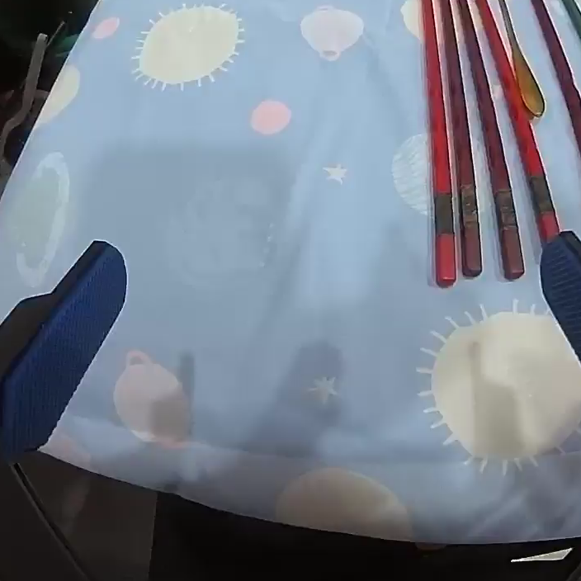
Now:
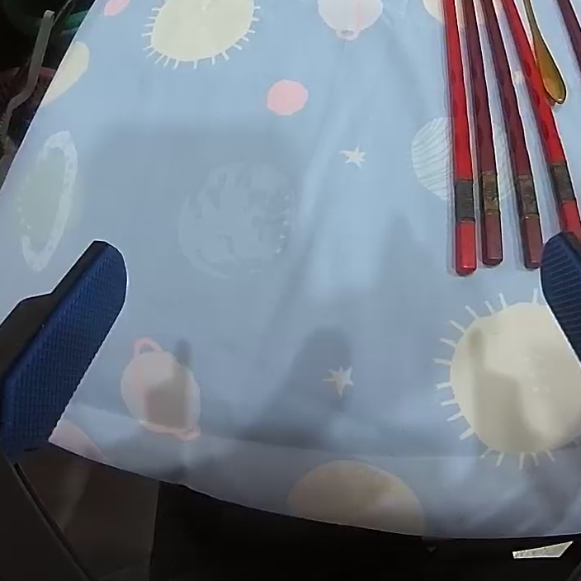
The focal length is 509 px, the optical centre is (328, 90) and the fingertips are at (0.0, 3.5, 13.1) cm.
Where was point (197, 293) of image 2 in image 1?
[187, 306]
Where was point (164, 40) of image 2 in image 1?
[152, 63]
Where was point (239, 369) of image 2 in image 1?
[228, 379]
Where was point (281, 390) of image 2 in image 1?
[272, 401]
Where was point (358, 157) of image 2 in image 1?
[339, 173]
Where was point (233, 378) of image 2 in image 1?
[223, 388]
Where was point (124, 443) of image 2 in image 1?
[119, 455]
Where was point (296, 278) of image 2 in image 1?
[282, 290]
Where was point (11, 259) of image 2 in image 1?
[7, 274]
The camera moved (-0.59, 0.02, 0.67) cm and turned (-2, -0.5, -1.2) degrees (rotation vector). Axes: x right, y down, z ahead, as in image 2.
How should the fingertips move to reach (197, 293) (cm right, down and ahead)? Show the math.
Match in image 1: (187, 306)
Lens distortion: too large to triangulate
Depth by eye ≈ 18.5 cm
Right of the camera ≈ -5.2 cm
Down from the camera ≈ 8.0 cm
From the fingertips = (right, down, depth) - fingertips = (-5.2, 8.0, 18.5) - (0.0, 3.5, 13.1) = (-5.2, 4.5, 5.4) cm
Would closing now pinch that exact spot? no
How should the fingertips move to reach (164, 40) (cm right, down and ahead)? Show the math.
Match in image 1: (152, 63)
Lens distortion: small
With the camera's turn undone = (152, 63) rotated by (2, 0.5, 1.2) degrees = (157, 42)
Parallax in x = 157 - 164 = -7 px, too small to triangulate
Depth by eye ≈ 27.1 cm
Right of the camera ≈ -9.1 cm
Down from the camera ≈ -2.8 cm
From the fingertips = (right, down, depth) - fingertips = (-9.1, -2.8, 27.1) - (0.0, 3.5, 13.1) = (-9.1, -6.3, 14.0) cm
Would closing now pinch that exact spot? no
